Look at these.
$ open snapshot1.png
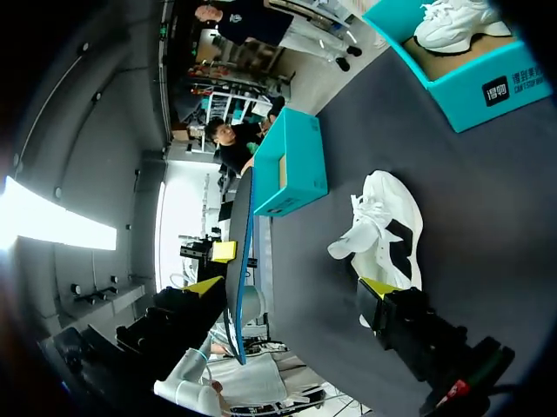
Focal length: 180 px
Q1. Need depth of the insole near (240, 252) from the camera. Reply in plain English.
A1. Seen from the camera, the insole near (240, 252) lies at a depth of 19.8 centimeters.

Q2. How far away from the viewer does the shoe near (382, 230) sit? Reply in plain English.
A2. The distance from the camera to the shoe near (382, 230) is 26.2 centimeters.

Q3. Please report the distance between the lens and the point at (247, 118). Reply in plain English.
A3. The range from the camera to the point at (247, 118) is 351.0 centimeters.

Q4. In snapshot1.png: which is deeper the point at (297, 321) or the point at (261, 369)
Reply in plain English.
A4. From the camera's viewpoint, the farther of the point at (297, 321) and the point at (261, 369) is the point at (261, 369).

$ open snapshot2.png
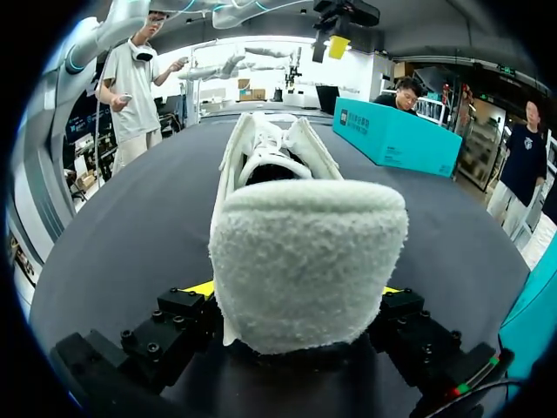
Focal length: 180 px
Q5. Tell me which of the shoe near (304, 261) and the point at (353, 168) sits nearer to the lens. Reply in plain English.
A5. Of the shoe near (304, 261) and the point at (353, 168), the one in front from the camera's view is the shoe near (304, 261).

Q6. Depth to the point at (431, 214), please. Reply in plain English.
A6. The point at (431, 214) lies at roughly 23.4 centimeters from the camera.

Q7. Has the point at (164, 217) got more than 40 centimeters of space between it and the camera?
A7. no

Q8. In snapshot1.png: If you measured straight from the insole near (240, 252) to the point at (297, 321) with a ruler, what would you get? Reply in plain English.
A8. A string stretched from the insole near (240, 252) to the point at (297, 321) would measure 61.3 centimeters.

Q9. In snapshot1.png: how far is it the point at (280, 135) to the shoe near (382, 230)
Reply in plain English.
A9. A string stretched from the point at (280, 135) to the shoe near (382, 230) would measure 58.6 centimeters.

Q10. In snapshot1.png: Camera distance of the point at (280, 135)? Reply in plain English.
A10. The distance from the camera to the point at (280, 135) comes out to 69.5 centimeters.

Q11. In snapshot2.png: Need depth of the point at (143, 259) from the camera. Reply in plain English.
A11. The z-distance from the camera to the point at (143, 259) is 13.6 centimeters.

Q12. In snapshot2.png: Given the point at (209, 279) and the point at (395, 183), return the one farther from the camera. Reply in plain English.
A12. Between the point at (395, 183) and the point at (209, 279), the one that lies farther from the camera is the point at (395, 183).

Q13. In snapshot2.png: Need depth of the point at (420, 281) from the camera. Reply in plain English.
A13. Measured from the camera, the point at (420, 281) is 13.8 centimeters away.

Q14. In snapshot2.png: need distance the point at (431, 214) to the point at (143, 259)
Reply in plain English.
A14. The direct distance between the point at (431, 214) and the point at (143, 259) works out to 39.1 centimeters.

